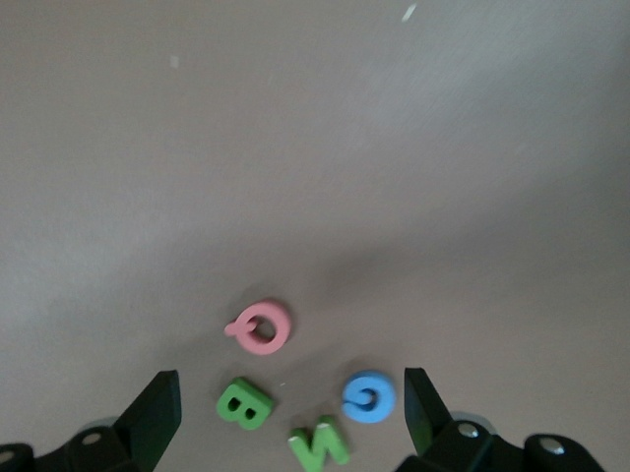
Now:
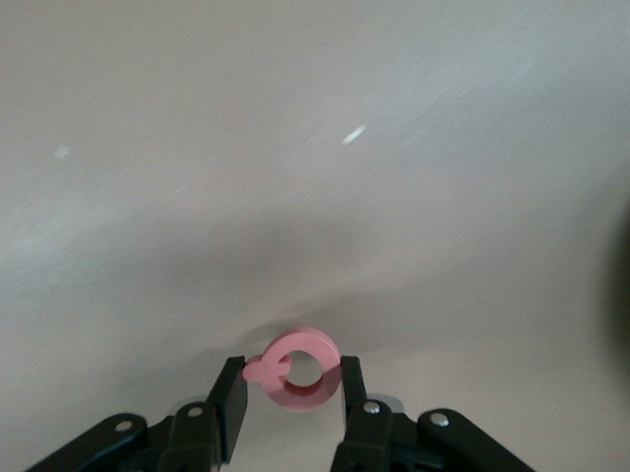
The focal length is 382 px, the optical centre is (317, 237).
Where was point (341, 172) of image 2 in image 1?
[407, 41]
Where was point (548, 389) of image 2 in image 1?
[614, 215]
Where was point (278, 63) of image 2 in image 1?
out of view
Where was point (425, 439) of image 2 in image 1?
on the gripper
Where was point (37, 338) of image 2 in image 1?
[172, 216]
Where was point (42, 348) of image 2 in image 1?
[177, 224]
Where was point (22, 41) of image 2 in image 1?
out of view
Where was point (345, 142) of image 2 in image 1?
[407, 13]
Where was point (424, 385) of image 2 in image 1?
[499, 223]
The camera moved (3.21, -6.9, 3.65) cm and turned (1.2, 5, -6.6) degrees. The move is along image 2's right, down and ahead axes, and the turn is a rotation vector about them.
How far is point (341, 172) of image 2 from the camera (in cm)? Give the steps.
Same point in image 1: (407, 41)
Lens distortion: small
Corrected for the turn = (407, 41) rotated by (-1.2, -5, 6.6) degrees = (392, 64)
Parallax in y = 64 - 172 = -108 px
Pixels from centre = 64 - 237 = -173 px
Depth = (focal length · move down - pixels from centre · move ahead) / parallax = (382 · (-6.9) - (-173) · 3.65) / (-108) = (-2635.8 - (-631.45)) / (-108) = -2004.35 / (-108) = 18.6 cm
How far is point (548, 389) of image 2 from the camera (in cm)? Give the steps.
Same point in image 1: (614, 215)
Lens distortion: small
Corrected for the turn = (614, 215) rotated by (-1.2, -5, 6.6) degrees = (564, 254)
Parallax in y = 254 - 389 = -135 px
Pixels from centre = 254 - 237 = 17 px
Depth = (focal length · move down - pixels from centre · move ahead) / parallax = (382 · (-6.9) - 17 · 3.65) / (-135) = (-2635.8 - 62.05) / (-135) = -2697.85 / (-135) = 20.0 cm
